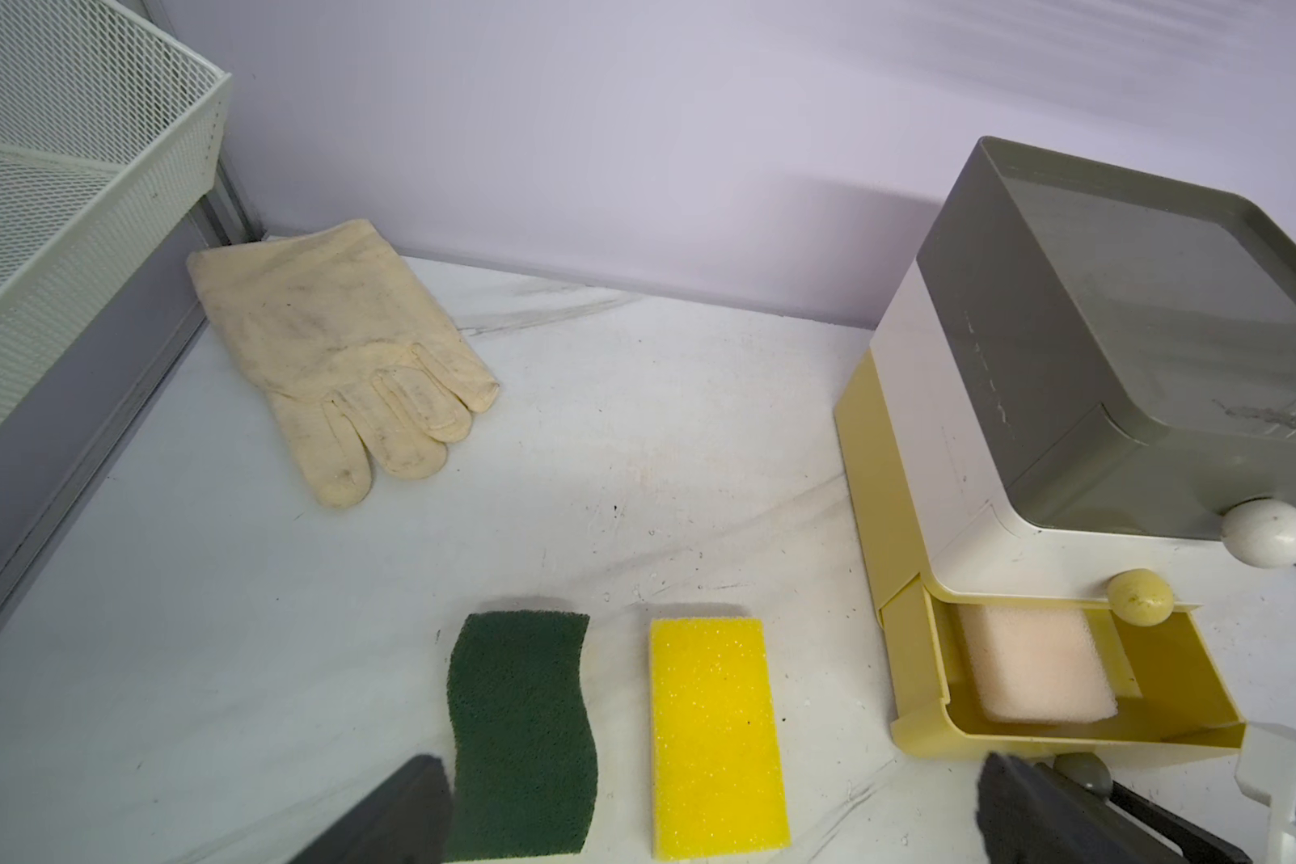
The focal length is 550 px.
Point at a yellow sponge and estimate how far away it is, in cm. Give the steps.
Location: (716, 738)
Opposite edges: (651, 739), (777, 736)
Apparent size = √((777 − 651)² + (739 − 736)²) = 126 px
True size ≈ 7.0 cm
Depth = focal length × true size / apparent size = 550 × 7.0 / 126 = 30.6 cm
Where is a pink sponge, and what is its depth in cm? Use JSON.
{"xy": [1036, 663], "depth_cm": 31.1}
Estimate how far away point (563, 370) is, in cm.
44.0
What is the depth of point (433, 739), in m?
0.286
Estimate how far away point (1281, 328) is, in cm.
28.0
